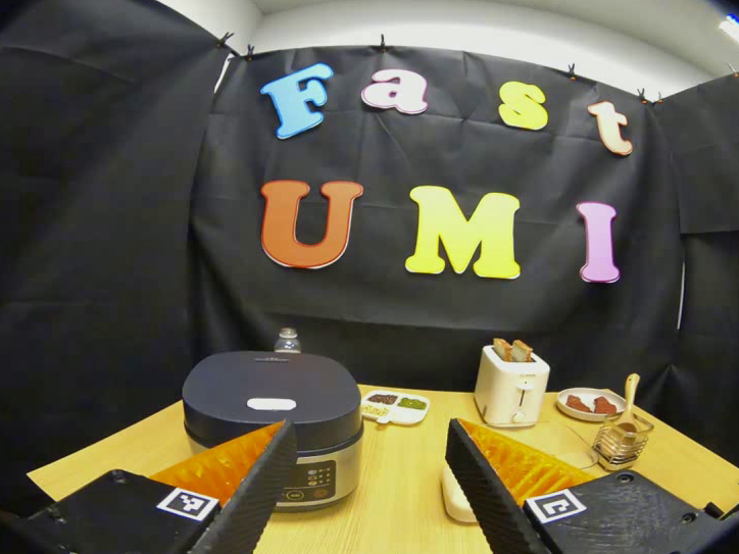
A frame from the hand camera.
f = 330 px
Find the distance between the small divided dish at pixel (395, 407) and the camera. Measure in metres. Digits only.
0.682
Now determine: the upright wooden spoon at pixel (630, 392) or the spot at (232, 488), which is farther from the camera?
upright wooden spoon at pixel (630, 392)
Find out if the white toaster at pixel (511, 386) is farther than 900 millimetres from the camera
No.
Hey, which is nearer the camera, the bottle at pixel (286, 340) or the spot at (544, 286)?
bottle at pixel (286, 340)
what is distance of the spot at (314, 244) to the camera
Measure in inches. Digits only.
38.2
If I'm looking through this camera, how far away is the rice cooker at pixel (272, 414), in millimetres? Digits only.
276
